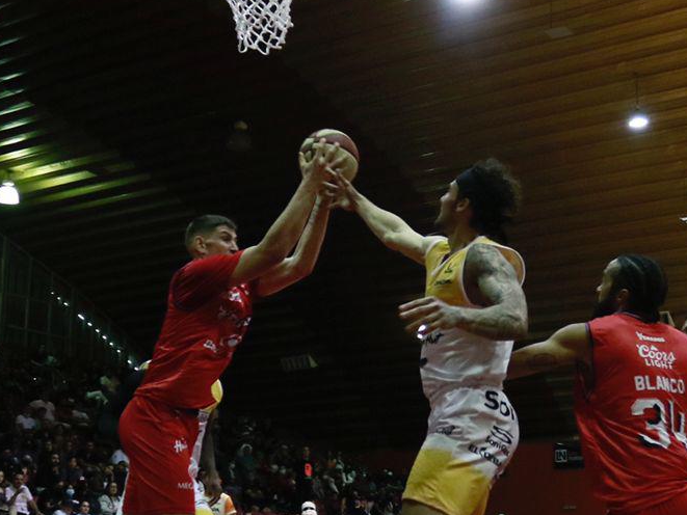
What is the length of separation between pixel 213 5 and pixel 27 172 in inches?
325

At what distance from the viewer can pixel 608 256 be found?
20.6 metres

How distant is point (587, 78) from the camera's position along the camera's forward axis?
17099 millimetres

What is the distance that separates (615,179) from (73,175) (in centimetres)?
1090

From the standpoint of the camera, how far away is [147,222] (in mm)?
24480

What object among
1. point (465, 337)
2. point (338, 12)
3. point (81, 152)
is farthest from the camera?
point (81, 152)

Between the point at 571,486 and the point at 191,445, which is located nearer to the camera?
the point at 191,445

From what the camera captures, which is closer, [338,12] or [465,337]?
[465,337]

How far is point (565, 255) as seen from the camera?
68.3 ft

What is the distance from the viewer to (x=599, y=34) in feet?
53.9

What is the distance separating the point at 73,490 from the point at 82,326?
11625 mm

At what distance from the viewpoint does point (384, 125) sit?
19017 mm

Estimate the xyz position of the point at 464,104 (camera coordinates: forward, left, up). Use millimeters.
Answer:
(18204, -1919, 2406)

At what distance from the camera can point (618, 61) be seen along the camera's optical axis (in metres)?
16.7

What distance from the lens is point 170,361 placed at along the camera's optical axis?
15.3ft

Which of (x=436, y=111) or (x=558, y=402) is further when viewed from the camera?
(x=558, y=402)

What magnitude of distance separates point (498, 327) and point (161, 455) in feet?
5.17

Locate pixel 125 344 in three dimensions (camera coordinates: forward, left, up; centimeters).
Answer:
(2946, 559, -226)

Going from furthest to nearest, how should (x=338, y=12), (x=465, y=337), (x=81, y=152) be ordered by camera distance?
(x=81, y=152) → (x=338, y=12) → (x=465, y=337)

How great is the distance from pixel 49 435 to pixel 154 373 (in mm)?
17698

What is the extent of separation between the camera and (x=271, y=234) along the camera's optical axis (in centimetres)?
432

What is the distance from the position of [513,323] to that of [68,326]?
85.9 ft

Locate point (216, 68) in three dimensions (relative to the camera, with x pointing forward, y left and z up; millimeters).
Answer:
(18649, 2009, 3001)
